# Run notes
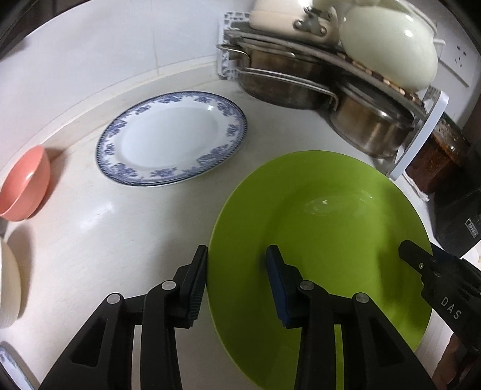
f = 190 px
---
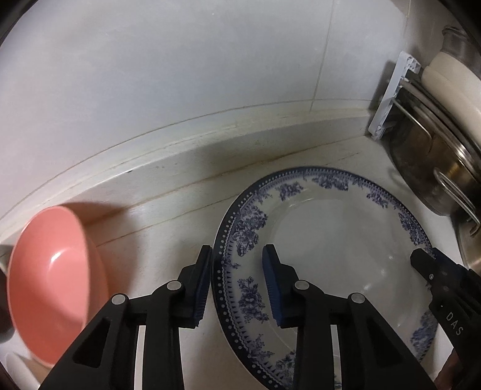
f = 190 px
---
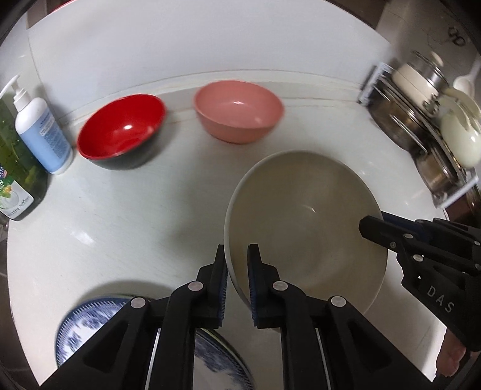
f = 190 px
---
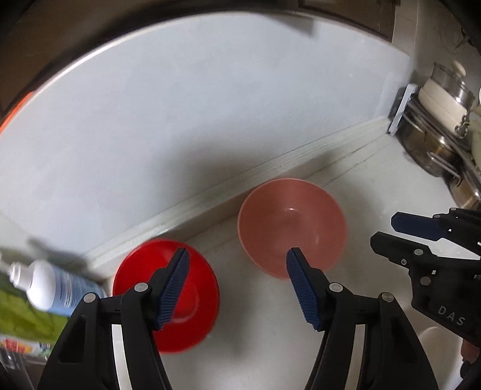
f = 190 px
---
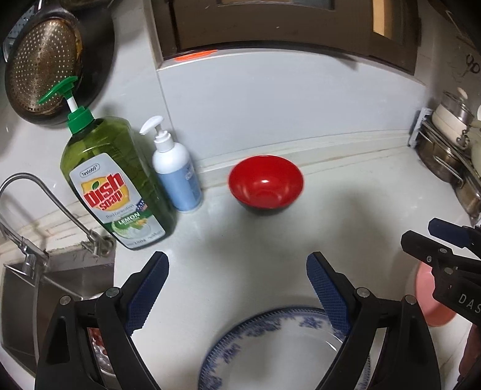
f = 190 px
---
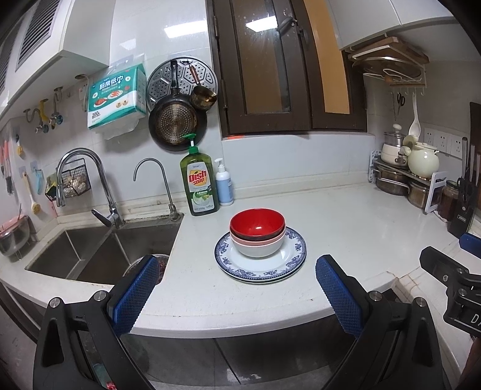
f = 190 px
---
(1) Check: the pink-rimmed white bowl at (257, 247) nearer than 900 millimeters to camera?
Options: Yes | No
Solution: Yes
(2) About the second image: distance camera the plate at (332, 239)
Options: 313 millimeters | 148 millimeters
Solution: 148 millimeters
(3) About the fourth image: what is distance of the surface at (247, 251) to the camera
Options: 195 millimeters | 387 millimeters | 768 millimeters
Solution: 195 millimeters
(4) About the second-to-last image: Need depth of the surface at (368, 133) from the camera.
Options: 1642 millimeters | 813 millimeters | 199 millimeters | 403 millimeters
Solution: 403 millimeters
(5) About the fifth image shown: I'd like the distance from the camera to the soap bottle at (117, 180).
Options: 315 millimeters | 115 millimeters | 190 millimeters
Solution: 190 millimeters
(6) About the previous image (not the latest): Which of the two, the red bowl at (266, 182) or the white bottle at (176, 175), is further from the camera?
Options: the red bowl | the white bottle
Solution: the red bowl
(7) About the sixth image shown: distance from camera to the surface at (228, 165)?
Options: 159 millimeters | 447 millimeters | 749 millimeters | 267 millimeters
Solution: 749 millimeters
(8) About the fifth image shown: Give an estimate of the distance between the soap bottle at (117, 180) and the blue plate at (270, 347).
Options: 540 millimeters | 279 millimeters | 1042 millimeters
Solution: 279 millimeters
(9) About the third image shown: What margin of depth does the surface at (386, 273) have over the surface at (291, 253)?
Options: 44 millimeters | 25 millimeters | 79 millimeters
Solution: 44 millimeters
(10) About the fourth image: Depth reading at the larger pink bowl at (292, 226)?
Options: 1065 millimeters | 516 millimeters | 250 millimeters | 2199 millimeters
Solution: 250 millimeters
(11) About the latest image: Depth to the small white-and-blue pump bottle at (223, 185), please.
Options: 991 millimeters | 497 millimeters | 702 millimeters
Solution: 702 millimeters
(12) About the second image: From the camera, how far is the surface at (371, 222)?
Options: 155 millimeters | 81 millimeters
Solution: 155 millimeters
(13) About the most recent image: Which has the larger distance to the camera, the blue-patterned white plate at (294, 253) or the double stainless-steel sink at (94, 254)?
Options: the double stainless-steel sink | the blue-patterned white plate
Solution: the double stainless-steel sink
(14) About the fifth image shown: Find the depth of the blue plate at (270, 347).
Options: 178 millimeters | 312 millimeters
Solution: 178 millimeters
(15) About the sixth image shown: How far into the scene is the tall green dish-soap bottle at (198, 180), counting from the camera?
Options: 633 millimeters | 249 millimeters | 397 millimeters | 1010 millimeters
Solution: 633 millimeters
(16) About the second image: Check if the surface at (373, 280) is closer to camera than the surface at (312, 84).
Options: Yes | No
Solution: Yes
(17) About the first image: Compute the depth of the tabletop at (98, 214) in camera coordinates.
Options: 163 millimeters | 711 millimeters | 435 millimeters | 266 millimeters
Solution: 163 millimeters
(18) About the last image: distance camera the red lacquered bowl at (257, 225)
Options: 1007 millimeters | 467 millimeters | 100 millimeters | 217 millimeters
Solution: 467 millimeters
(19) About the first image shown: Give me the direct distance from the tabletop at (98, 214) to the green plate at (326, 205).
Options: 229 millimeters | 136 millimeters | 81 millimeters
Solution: 229 millimeters
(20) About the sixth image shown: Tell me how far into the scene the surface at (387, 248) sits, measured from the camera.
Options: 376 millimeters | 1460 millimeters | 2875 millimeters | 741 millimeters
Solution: 376 millimeters
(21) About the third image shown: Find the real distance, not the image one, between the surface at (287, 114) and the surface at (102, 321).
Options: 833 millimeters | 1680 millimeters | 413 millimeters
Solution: 413 millimeters
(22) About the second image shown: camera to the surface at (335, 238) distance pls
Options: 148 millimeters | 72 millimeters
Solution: 148 millimeters
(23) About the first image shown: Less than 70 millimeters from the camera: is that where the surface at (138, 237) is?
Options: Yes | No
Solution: No
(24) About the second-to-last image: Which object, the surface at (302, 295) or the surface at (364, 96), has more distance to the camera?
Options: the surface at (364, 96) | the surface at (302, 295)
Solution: the surface at (364, 96)
